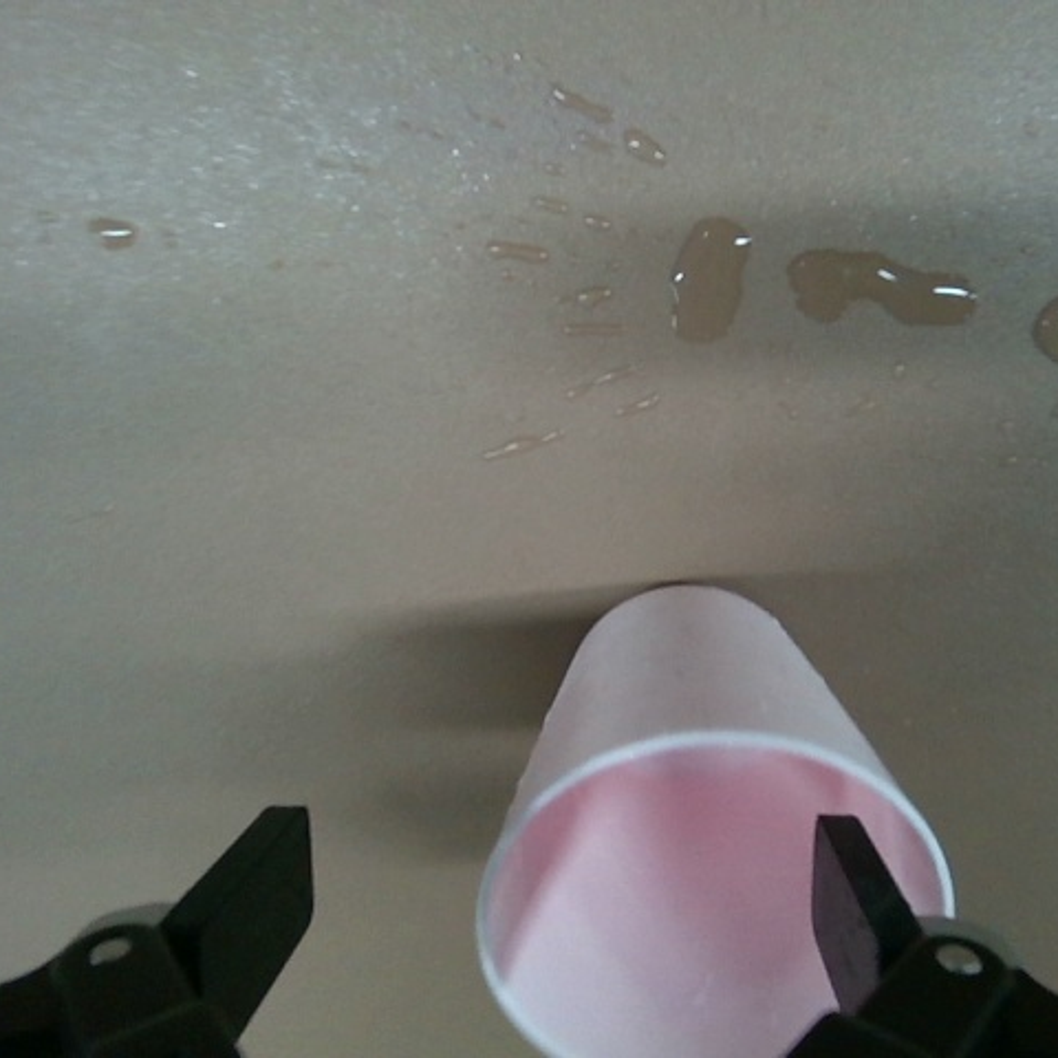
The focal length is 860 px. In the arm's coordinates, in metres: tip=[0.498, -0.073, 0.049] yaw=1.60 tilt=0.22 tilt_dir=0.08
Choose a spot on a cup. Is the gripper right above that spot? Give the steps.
Cup: at (646, 880)
Spot straight below the gripper: (567, 803)
Offset right in the image ≈ 0.016 m
Offset up in the image ≈ -0.021 m
Image right, in the arm's axes = (cos(yaw), sin(yaw)) = (cos(1.60), sin(1.60)) = (-0.029, 1.000)
Image up, in the arm's axes = (-sin(yaw), cos(yaw)) = (-1.000, -0.029)
Move = offset right * image right + offset up * image up = 0.016 * (-0.029, 1.000) + (-0.021) * (-1.000, -0.029) = (0.021, 0.017) m
Target = tip + move = (0.498, -0.073) + (0.021, 0.017) = (0.519, -0.056) m
Distance to move = sqrt(0.021^2 + 0.017^2) = 0.027 m
Lined up (within 0.02 m)? 0.027 >= 0.02, so no
